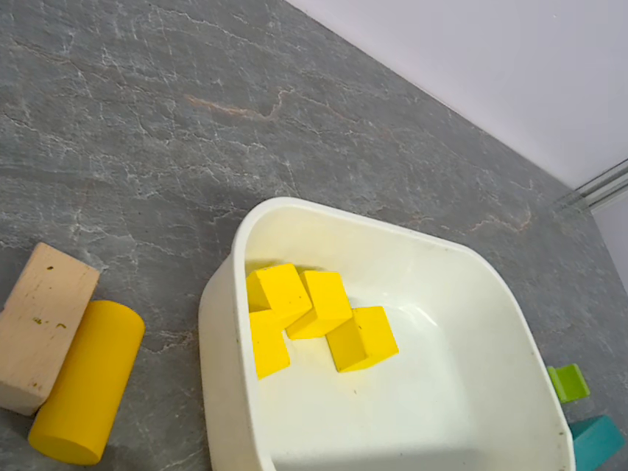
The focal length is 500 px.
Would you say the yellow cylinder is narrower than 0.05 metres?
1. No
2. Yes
2. Yes
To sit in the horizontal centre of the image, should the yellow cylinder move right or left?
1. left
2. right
2. right
